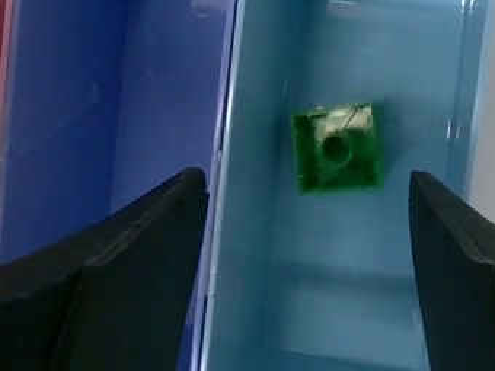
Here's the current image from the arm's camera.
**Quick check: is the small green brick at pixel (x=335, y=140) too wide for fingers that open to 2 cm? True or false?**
True

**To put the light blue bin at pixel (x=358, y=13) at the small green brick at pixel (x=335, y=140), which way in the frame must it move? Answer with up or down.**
Down

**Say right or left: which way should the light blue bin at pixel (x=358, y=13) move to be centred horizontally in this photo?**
Left

